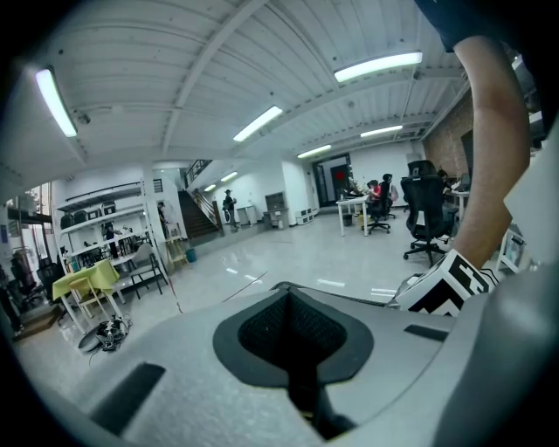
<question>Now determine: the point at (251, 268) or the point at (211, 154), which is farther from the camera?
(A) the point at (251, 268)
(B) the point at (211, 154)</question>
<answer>B</answer>
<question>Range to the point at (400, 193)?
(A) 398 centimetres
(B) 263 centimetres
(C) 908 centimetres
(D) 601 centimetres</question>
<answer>A</answer>
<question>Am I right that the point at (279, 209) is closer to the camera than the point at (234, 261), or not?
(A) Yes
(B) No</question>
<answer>B</answer>
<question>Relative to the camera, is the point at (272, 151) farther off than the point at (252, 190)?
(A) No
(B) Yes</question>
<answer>A</answer>
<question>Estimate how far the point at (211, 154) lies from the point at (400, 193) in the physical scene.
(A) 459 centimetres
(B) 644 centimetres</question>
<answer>B</answer>
